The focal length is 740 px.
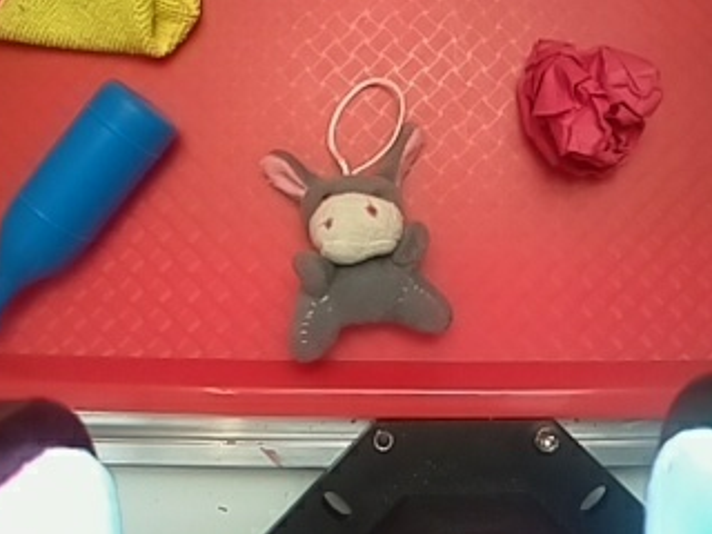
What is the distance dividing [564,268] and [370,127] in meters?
0.100

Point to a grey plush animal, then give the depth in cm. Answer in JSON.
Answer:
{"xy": [359, 236], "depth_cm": 28.5}

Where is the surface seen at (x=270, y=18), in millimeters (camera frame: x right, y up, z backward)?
(-37, 106, -307)

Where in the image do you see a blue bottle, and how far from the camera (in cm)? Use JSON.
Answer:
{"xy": [72, 201], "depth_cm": 28.6}

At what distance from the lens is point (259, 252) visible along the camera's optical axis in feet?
1.017

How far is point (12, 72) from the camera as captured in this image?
31.1cm

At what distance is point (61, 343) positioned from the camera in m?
0.313

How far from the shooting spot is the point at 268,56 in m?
0.308

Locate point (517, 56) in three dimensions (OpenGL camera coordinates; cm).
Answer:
(6.9, 8.9, -30.5)

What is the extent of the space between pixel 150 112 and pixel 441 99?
0.120 m

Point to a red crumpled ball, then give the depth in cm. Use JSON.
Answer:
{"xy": [588, 101], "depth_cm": 27.6}

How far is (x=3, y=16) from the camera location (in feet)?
1.000

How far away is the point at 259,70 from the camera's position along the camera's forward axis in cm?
30.8

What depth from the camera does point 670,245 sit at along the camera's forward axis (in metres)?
0.306

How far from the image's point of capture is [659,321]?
0.307 metres

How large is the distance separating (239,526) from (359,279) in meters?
0.118

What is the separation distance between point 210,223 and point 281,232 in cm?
3.0
